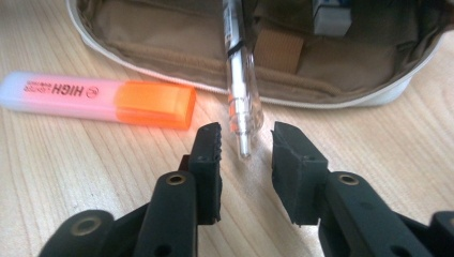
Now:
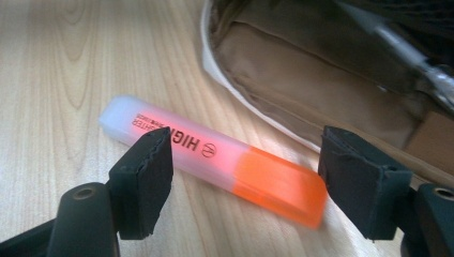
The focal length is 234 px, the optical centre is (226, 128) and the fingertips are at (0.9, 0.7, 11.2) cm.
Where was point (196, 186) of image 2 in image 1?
[94, 127]
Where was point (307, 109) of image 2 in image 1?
[172, 53]
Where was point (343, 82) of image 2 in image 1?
[198, 25]
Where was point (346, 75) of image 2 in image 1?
[200, 19]
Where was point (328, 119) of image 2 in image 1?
[189, 57]
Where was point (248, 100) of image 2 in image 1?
[121, 57]
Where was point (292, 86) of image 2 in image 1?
[160, 38]
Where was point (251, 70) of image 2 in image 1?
[123, 33]
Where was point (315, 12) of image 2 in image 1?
out of view
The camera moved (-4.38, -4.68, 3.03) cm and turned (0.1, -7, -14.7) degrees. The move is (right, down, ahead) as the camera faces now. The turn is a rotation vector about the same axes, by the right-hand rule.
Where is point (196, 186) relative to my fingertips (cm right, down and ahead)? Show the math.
Match in image 1: (94, 127)
Lens distortion: small
Corrected for the turn = (94, 127) rotated by (-0.1, 7, 14.7) degrees = (133, 99)
Disparity in y = 99 - 186 = -87 px
Pixels from centre = 99 - 128 = -29 px
Depth = (focal length × move down - pixels from centre × move ahead) / disparity = (234 × (-4.68) - (-29) × 3.03) / (-87) = (-1095.12 - (-87.87)) / (-87) = -1007.25 / (-87) = 11.6 cm
Right of the camera = (x - centre x) × depth / focal length = (196 - 226) × 11.6 / 234 = -1.5 cm
Down from the camera = (y - centre y) × depth / focal length = (186 - 128) × 11.6 / 234 = 2.9 cm
Offset = (right, down, depth) - fingertips = (-1.5, 2.9, 11.6) - (0.9, 0.7, 11.2) = (-2.4, 2.2, 0.4) cm
Between the fingers? no
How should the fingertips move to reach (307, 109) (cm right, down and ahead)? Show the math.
Match in image 1: (172, 53)
Lens distortion: small
Corrected for the turn = (172, 53) rotated by (-0.1, 7, 14.7) degrees = (221, 47)
Disparity in x = 221 - 307 = -86 px
Pixels from centre = 221 - 226 = -5 px
Depth = (focal length × move right - pixels from centre × move ahead) / disparity = (234 × (-4.38) - (-5) × 3.03) / (-86) = (-1024.92 - (-15.15)) / (-86) = -1009.77 / (-86) = 11.7 cm
Right of the camera = (x - centre x) × depth / focal length = (307 - 226) × 11.7 / 234 = 4.0 cm
Down from the camera = (y - centre y) × depth / focal length = (109 - 128) × 11.7 / 234 = -0.9 cm
Offset = (right, down, depth) - fingertips = (4.0, -0.9, 11.7) - (0.9, 0.7, 11.2) = (3.1, -1.6, 0.5) cm
Between the fingers? maybe
